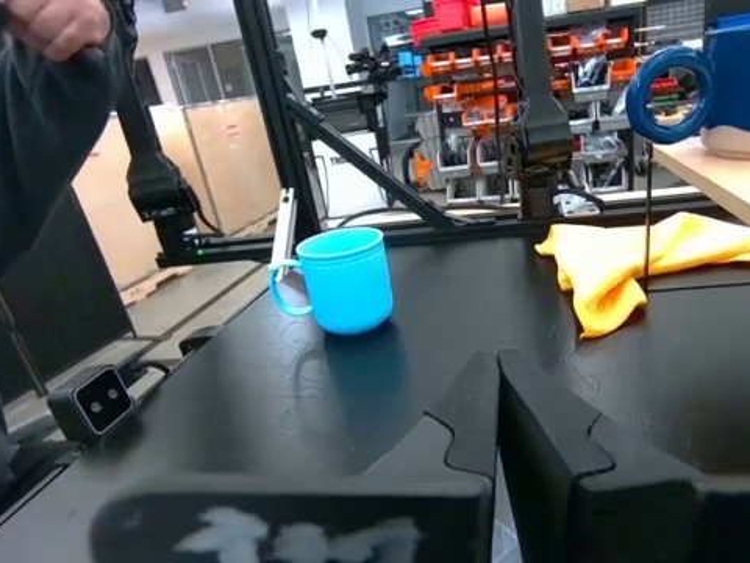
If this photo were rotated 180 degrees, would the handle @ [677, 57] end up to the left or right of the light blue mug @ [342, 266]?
Left.
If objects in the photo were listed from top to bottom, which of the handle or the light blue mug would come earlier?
The handle.
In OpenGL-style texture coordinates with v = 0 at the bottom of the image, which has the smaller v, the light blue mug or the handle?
The light blue mug.
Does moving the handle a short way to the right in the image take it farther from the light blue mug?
Yes.
